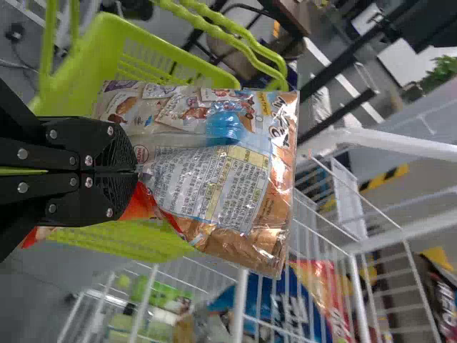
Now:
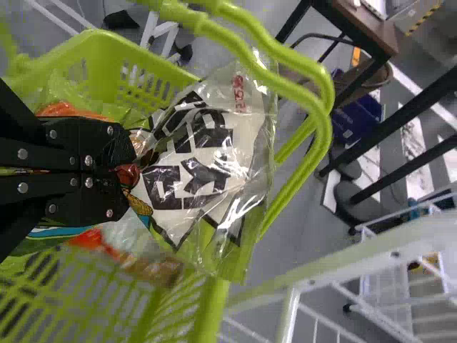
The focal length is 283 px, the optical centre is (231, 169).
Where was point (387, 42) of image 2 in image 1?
[302, 24]
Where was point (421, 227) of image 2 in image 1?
[317, 141]
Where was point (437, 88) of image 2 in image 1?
[339, 63]
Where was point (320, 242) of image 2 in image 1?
hidden
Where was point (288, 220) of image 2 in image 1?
hidden
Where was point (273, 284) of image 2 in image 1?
hidden
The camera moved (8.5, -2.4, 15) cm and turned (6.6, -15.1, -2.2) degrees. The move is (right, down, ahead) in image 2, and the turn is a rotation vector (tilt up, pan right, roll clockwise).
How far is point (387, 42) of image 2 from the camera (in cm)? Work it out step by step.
Same point in image 1: (302, 24)
Lens distortion: small
Without the rotation = (302, 24) rotated by (-6.6, 15.1, 2.2) degrees = (388, 54)
Disparity in y = 54 - 42 = 12 px
Pixels from centre = 54 - 169 = -115 px
Depth = (focal length * move down - pixels from centre * move ahead) / disparity = (283 * (-2.4) - (-115) * 15) / 12 = (-679.2 - (-1725)) / 12 = 1045.8 / 12 = 87.1 cm
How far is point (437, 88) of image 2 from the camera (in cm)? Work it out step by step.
Same point in image 1: (339, 63)
Lens distortion: small
Without the rotation = (339, 63) rotated by (-6.6, 15.1, 2.2) degrees = (434, 92)
Disparity in y = 92 - 88 = 4 px, too small to triangulate
Depth: about 139.9 cm
